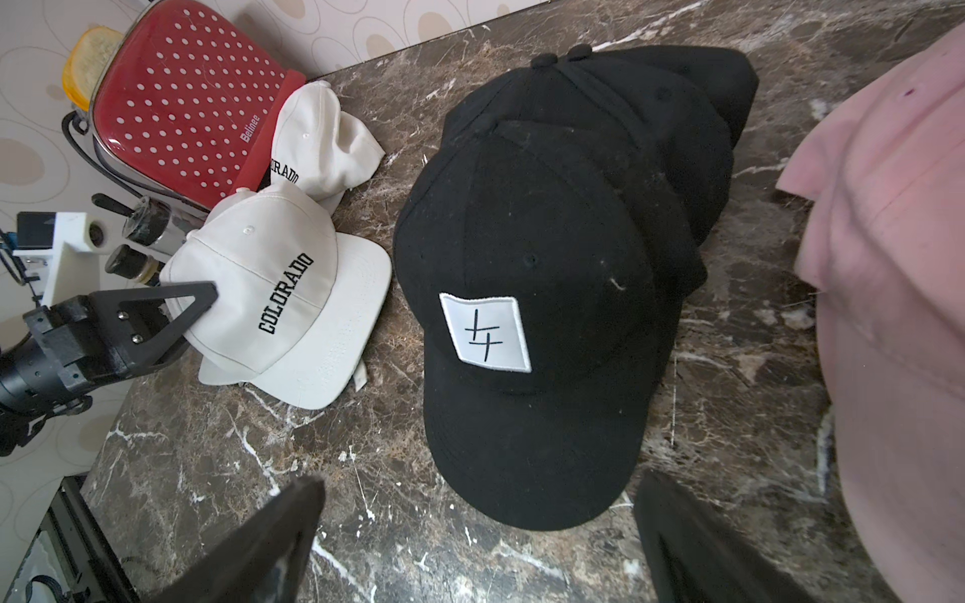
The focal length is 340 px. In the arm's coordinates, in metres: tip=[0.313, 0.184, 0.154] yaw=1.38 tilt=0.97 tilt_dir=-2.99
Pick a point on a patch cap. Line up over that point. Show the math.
Patch cap: at (521, 312)
Spot straight below the gripper: (576, 478)
Offset right in the image ≈ -0.006 m
Offset up in the image ≈ 0.073 m
Image right, in the arm's axes = (cos(yaw), sin(yaw)) = (cos(1.38), sin(1.38)) = (0.190, 0.982)
Image up, in the arm's axes = (-sin(yaw), cos(yaw)) = (-0.982, 0.190)
Move = offset right · image right + offset up · image up = -0.006 · (0.190, 0.982) + 0.073 · (-0.982, 0.190) = (-0.073, 0.008) m
Target = tip + move = (0.313, 0.184) + (-0.073, 0.008) = (0.240, 0.192) m
Length of the move = √((-0.073)² + 0.008²) = 0.073 m
Lined up already (within 0.02 m)? 0.073 ≥ 0.02, so no
